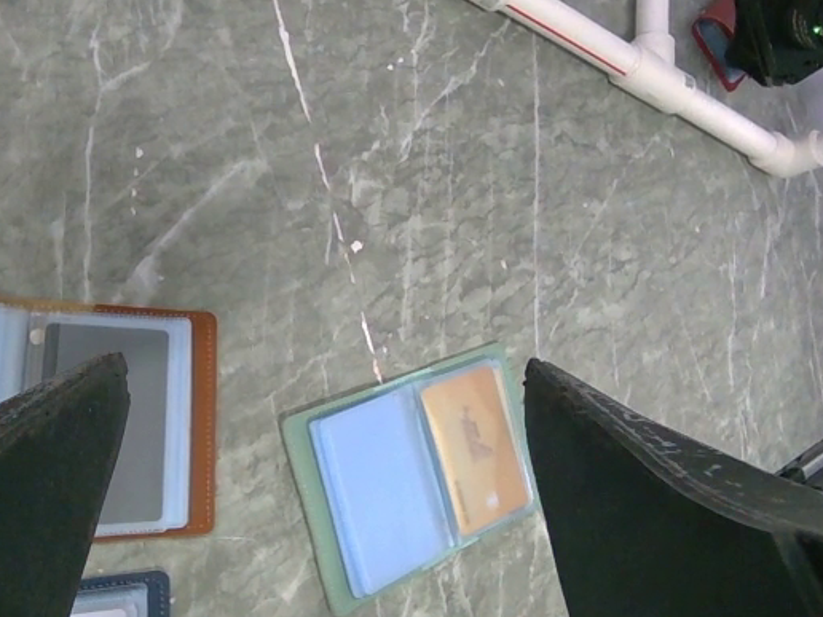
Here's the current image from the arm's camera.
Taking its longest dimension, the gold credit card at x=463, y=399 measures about 3.4 inches.
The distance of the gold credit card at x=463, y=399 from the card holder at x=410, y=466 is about 2.1 inches.
